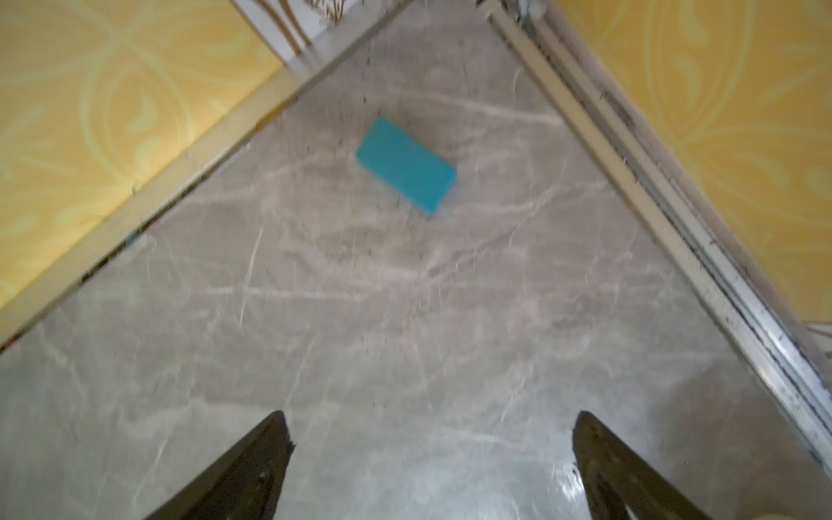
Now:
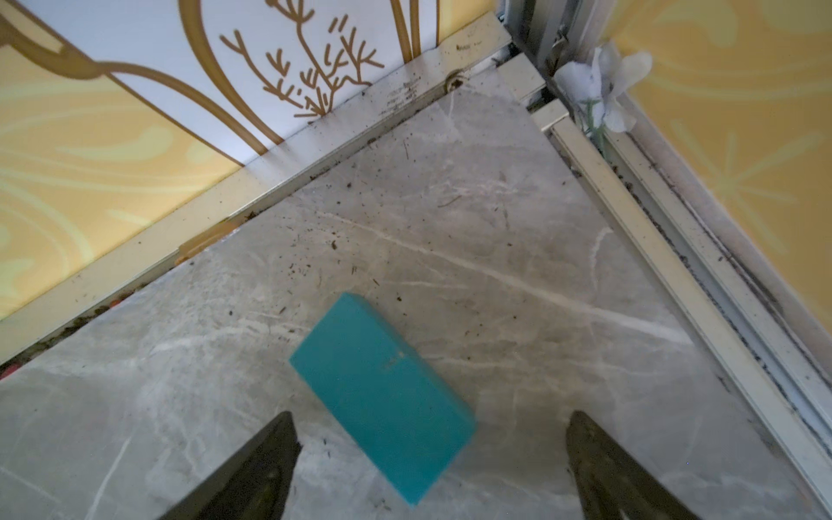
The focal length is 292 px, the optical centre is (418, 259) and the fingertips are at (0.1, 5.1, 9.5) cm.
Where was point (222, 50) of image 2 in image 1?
out of view
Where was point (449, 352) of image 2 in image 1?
[440, 148]
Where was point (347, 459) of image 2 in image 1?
[391, 212]
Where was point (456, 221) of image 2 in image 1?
[436, 75]
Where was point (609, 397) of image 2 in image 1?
[523, 156]
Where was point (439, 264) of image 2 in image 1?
[429, 101]
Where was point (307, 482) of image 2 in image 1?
[372, 228]
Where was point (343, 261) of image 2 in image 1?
[372, 108]
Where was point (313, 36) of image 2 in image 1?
out of view
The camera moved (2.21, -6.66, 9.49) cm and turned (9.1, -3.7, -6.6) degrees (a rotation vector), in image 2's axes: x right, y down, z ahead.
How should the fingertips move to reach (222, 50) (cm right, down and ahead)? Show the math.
Match in image 1: out of view, so can't triangulate
Depth by eye ≈ 11.6 cm
Right of the camera ≈ -7.8 cm
Down from the camera ≈ -7.8 cm
Offset = (right, down, depth) - fingertips = (-7.8, -7.8, 11.6) - (0.1, 5.1, 9.5) = (-7.9, -12.9, 2.1) cm
Would the fingertips close on that exact spot? no
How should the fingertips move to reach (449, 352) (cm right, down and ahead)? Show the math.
Match in image 1: (440, 148)
Lens distortion: small, but non-square pixels can throw off triangulation
Depth by eye ≈ 10.7 cm
Right of the camera ≈ 1.2 cm
Down from the camera ≈ 3.2 cm
Offset = (right, down, depth) - fingertips = (1.2, 3.2, 10.7) - (0.1, 5.1, 9.5) = (1.1, -1.9, 1.2) cm
Would the fingertips close on that exact spot? no
